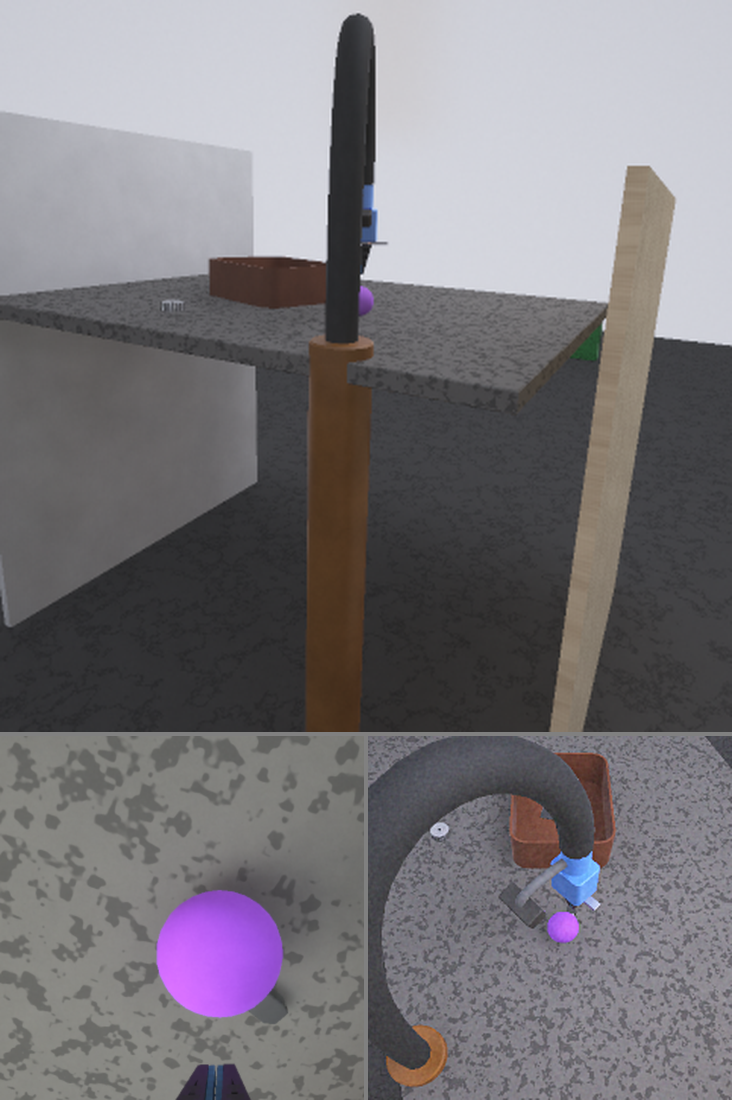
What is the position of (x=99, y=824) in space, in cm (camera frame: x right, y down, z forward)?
(-3.8, -4.5, 17.2)

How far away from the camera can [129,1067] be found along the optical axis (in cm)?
22.8

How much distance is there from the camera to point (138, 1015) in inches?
8.32

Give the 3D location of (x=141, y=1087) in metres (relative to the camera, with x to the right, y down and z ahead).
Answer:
(-0.025, 0.112, 0.233)

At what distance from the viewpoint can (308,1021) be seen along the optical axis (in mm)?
196

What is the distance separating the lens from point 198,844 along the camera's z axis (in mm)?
168

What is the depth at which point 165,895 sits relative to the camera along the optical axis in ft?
0.591

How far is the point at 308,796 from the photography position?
151mm

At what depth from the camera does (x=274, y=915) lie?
0.573 ft

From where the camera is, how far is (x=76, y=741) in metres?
0.160

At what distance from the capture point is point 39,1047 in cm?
23.1
